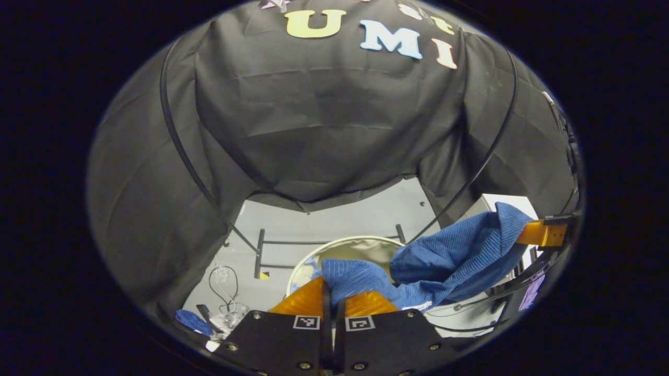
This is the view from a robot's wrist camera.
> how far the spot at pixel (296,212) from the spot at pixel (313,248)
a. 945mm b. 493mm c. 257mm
c.
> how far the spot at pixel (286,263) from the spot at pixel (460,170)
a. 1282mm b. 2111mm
a.
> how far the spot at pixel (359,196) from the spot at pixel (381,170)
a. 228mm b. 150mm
a.
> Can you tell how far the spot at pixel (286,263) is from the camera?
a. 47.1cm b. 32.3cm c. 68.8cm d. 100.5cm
c.
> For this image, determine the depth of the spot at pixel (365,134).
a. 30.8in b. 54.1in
a.
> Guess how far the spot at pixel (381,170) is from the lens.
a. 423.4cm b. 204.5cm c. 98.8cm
c.
